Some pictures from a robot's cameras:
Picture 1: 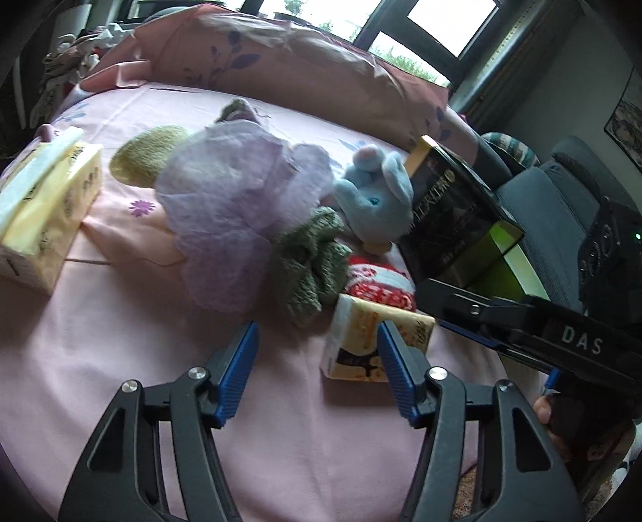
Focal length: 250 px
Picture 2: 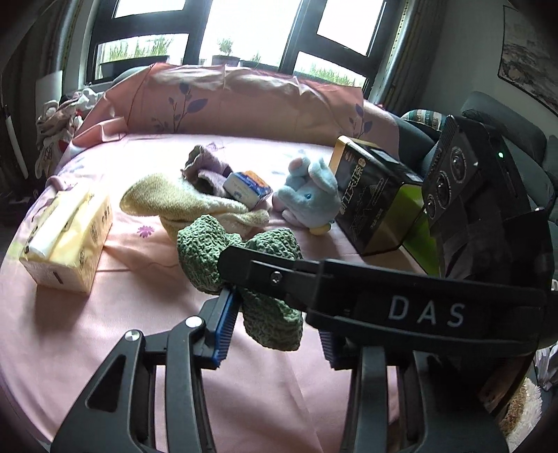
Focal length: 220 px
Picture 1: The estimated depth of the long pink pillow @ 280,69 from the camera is 41.0 cm.
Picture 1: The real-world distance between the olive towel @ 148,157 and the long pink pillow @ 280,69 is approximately 46.5 cm.
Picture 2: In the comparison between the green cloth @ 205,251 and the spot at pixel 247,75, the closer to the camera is the green cloth @ 205,251.
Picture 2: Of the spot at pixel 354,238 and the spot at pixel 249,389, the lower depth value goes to the spot at pixel 249,389.
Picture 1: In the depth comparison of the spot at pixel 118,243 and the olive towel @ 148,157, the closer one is the olive towel @ 148,157.
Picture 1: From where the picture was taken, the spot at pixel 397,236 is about 22.9 cm away.
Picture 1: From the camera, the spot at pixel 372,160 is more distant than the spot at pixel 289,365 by 6.8 cm.
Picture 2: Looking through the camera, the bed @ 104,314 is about 13.6 cm away.
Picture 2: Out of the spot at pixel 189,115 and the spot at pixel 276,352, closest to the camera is the spot at pixel 276,352.
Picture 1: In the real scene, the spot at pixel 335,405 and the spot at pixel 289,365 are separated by 4.0 cm, point to point.
